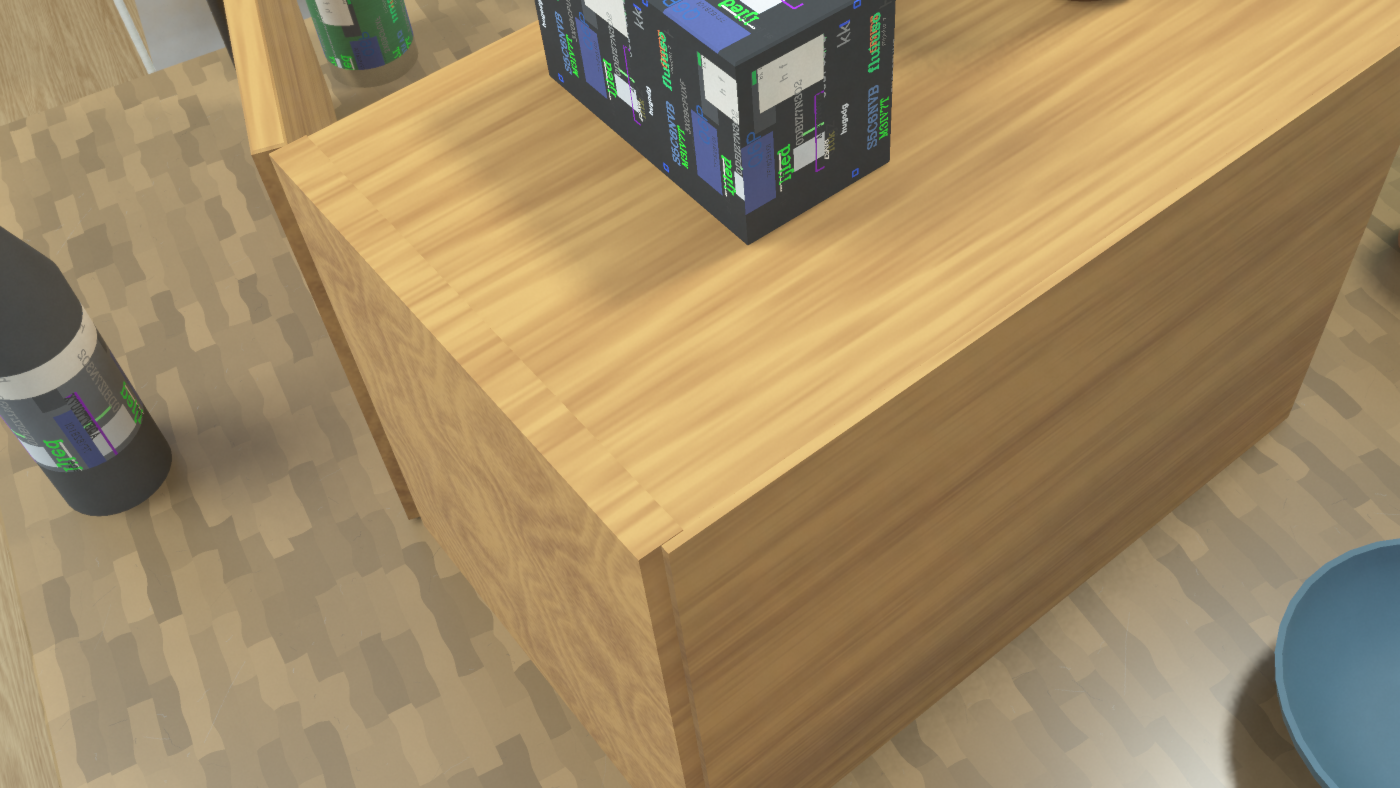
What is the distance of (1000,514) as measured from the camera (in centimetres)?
53.0

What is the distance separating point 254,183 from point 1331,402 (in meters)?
0.662

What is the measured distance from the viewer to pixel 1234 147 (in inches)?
18.66

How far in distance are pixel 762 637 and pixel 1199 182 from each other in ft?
0.705

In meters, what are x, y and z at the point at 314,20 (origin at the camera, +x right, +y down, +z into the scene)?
(-0.260, -0.252, 0.918)

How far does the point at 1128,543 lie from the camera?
0.661m

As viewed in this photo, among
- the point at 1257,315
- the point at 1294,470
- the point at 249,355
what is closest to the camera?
the point at 1257,315

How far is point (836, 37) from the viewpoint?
0.424 meters

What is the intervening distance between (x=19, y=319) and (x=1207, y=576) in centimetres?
56.7

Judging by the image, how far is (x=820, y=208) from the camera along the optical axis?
1.545ft

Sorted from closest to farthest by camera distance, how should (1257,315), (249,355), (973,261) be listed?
(973,261), (1257,315), (249,355)

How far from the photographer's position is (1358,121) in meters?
0.521

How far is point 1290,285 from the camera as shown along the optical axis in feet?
1.918

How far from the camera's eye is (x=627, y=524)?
39.3 cm

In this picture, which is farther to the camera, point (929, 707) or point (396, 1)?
point (396, 1)

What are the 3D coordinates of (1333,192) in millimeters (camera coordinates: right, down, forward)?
(256, -81, 550)

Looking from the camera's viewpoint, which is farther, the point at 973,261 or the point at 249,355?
the point at 249,355

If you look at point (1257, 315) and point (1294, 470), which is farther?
point (1294, 470)

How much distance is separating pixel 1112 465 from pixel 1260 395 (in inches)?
4.83

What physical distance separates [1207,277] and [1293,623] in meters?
0.173

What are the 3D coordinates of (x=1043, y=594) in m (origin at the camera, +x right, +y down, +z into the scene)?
(0.158, 0.092, 0.625)

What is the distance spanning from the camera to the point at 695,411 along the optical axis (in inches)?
16.45

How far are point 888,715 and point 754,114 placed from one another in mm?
288
